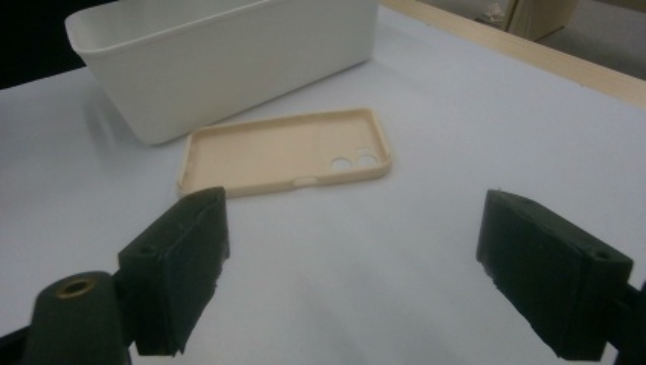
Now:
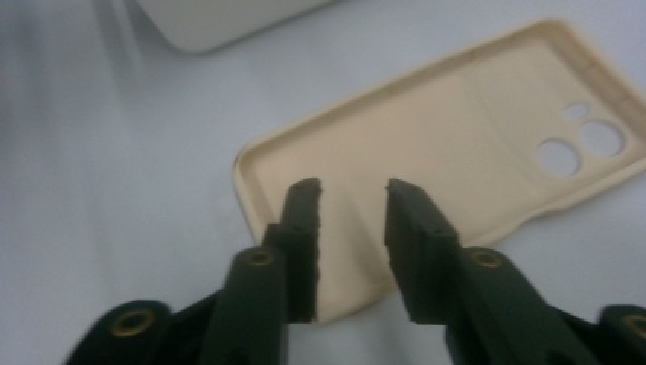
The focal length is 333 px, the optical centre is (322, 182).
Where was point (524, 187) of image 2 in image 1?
[337, 186]
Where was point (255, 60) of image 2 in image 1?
[191, 145]
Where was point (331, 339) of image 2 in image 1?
[231, 271]
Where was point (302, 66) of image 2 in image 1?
[218, 145]
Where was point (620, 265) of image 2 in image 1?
[383, 213]
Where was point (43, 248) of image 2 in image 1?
[42, 256]
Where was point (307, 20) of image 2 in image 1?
[222, 124]
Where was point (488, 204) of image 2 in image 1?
[318, 196]
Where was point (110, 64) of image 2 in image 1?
[97, 155]
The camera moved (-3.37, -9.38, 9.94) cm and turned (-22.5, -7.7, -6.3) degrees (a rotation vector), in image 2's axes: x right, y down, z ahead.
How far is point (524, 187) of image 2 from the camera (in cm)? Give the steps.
Match in image 1: (337, 186)
Lens distortion: small
Corrected for the turn = (337, 186) rotated by (22.5, 7.7, 6.3) degrees = (393, 52)
Shift in y = 52 - 187 = -135 px
Pixels from centre = 52 - 182 = -130 px
Depth = (focal length · move down - pixels from centre · move ahead) / shift = (333 · (-9.38) - (-130) · 9.94) / (-135) = (-3123.54 - (-1292.2)) / (-135) = -1831.34 / (-135) = 13.6 cm
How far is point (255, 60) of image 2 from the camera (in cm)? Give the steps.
Match in image 1: (191, 145)
Lens distortion: small
Corrected for the turn = (191, 145) rotated by (22.5, 7.7, 6.3) degrees = (239, -10)
Shift in y = -10 - 60 = -70 px
Pixels from centre = -10 - 182 = -192 px
Depth = (focal length · move down - pixels from centre · move ahead) / shift = (333 · (-9.38) - (-192) · 9.94) / (-70) = (-3123.54 - (-1908.48)) / (-70) = -1215.06 / (-70) = 17.4 cm
